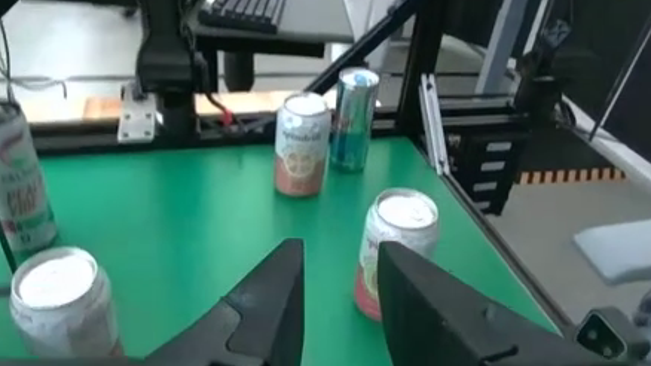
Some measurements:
### depth of the spot at pixel (198, 9)
37.3 in

### depth of the silver-topped can at (406, 213)
16.6 in

### depth of the spot at pixel (336, 341)
17.7 in

### depth of the spot at pixel (647, 179)
92.6 in

### depth of the spot at pixel (320, 40)
38.4 in

### depth of the spot at pixel (473, 247)
22.9 in

